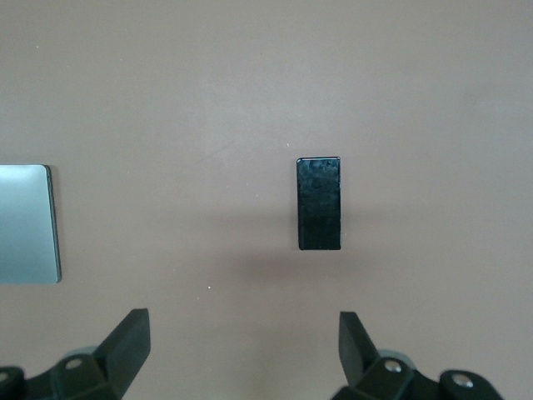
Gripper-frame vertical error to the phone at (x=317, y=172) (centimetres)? 6.3 cm up.
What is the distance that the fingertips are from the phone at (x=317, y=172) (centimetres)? 39.4 cm.
